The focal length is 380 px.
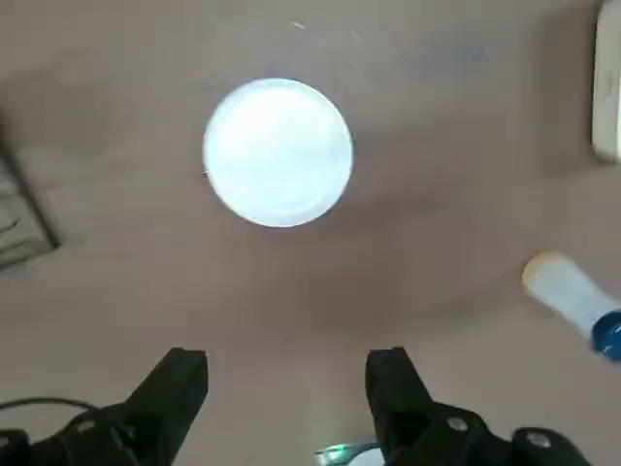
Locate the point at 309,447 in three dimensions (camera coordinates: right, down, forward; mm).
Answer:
(-8, 380, 675)

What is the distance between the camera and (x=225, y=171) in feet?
1.612

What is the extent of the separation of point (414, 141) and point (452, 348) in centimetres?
33.3

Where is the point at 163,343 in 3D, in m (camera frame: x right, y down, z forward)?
(-0.240, 0.170, 0.598)

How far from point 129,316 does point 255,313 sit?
0.198 meters

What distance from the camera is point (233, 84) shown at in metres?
0.462

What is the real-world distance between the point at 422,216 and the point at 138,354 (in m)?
0.496

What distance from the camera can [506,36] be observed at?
0.440 meters

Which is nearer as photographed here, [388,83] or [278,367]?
[388,83]

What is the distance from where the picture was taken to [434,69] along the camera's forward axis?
17.85 inches

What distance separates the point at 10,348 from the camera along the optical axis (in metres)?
0.605

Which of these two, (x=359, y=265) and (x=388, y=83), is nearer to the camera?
(x=388, y=83)

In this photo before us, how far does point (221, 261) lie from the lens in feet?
1.791

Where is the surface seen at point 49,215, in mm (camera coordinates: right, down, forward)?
(-372, -31, 525)

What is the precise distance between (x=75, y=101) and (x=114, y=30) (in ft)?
0.338

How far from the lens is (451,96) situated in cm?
46.4

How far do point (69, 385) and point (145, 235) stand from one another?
12.76 inches

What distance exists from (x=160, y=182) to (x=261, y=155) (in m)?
0.143

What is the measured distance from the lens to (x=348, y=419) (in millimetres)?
651

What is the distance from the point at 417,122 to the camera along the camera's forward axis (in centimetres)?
47.6

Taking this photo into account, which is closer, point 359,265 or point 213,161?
point 213,161
